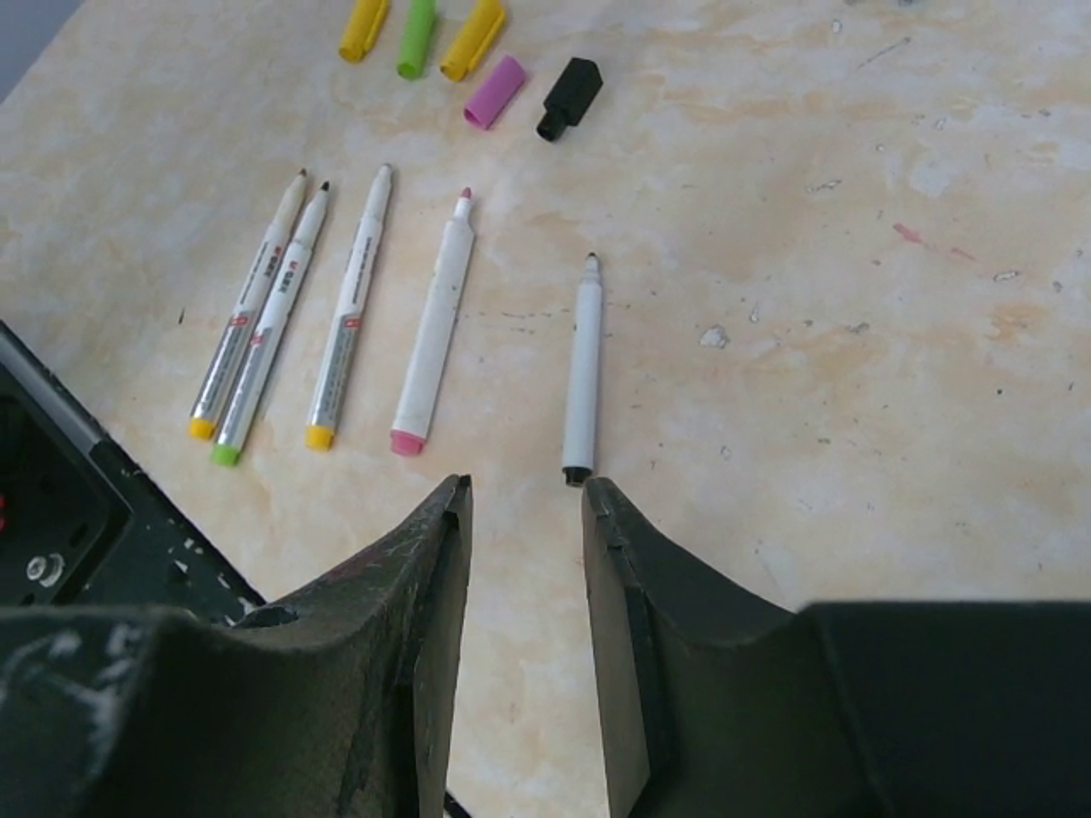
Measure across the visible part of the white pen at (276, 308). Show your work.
Actual size ≈ 12.8 cm
Opposite edges: (220, 464), (320, 188)
Size in pixels = sqrt((320 - 220)^2 + (464 - 188)^2) = 294 px
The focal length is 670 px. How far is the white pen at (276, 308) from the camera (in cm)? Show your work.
Depth = focal length * actual size / size in pixels = 670 * 12.8 / 294 = 29.2 cm
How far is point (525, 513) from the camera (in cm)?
22.1
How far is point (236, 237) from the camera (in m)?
0.317
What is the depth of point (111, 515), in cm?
27.4
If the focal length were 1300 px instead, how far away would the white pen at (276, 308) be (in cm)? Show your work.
Depth = focal length * actual size / size in pixels = 1300 * 12.8 / 294 = 56.6 cm
